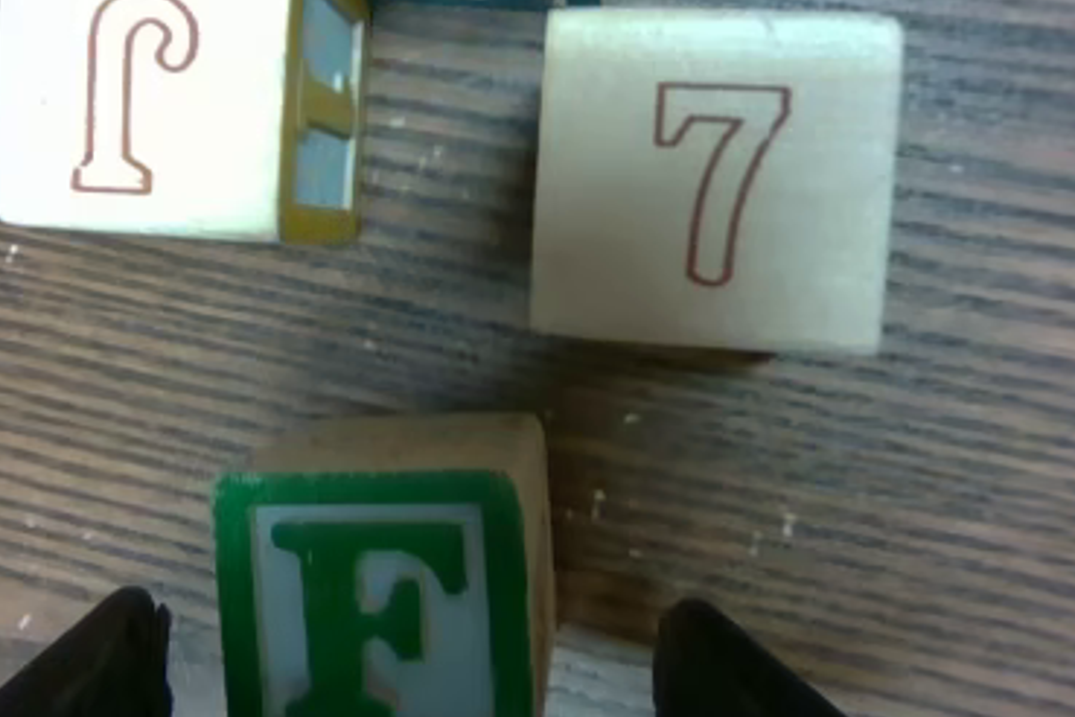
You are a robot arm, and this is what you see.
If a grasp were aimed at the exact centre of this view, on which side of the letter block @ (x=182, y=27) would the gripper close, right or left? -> right
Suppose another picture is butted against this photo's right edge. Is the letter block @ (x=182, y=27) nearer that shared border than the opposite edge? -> no
